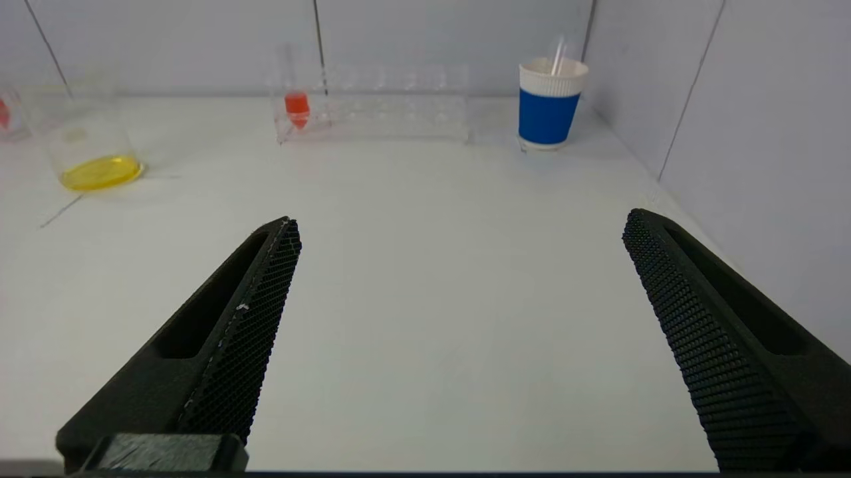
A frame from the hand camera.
viewer distance to the blue paper cup at (550, 91)	469 millimetres.
the blue paper cup at (550, 91) width across	63 millimetres.
